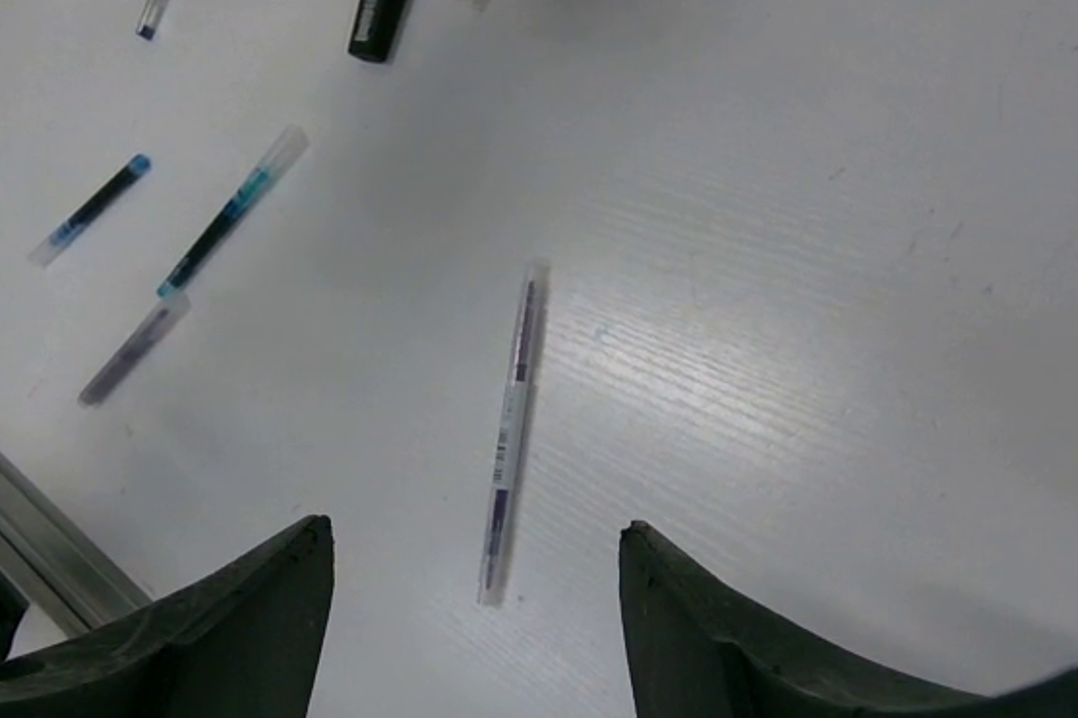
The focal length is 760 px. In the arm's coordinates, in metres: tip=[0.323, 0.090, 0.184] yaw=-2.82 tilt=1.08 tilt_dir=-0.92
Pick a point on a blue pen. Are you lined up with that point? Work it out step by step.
Blue pen: at (285, 151)
Going straight down, the gripper lands at: (718, 530)
Gap right in the picture ≈ -0.239 m
Gap up in the picture ≈ 0.213 m
Picture right, in the arm's axes = (cos(yaw), sin(yaw)) = (cos(-2.82), sin(-2.82)) = (-0.949, -0.316)
Picture up, in the arm's axes = (-sin(yaw), cos(yaw)) = (0.316, -0.949)
Move = gap right × picture right + gap up × picture up = -0.239 × (-0.949, -0.316) + 0.213 × (0.316, -0.949) = (0.294, -0.127) m
Target = tip + move = (0.323, 0.090) + (0.294, -0.127) = (0.617, -0.037) m
Distance to move = √(0.294² + (-0.127)²) = 0.320 m
Lined up (within 0.02 m)? 0.320 ≥ 0.02, so no
